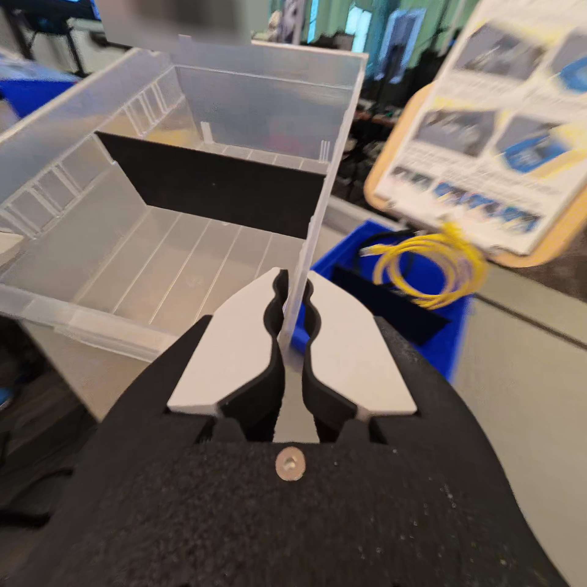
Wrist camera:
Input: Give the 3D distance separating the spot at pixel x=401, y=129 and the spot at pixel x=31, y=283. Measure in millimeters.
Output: 592 millimeters
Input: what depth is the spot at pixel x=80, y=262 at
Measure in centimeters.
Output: 21.2 centimeters
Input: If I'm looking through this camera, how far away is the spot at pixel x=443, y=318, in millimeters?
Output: 356 millimeters
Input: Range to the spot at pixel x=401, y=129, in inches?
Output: 18.9 inches
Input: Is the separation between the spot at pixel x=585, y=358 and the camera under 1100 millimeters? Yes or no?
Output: yes
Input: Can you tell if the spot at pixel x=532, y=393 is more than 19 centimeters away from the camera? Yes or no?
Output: yes
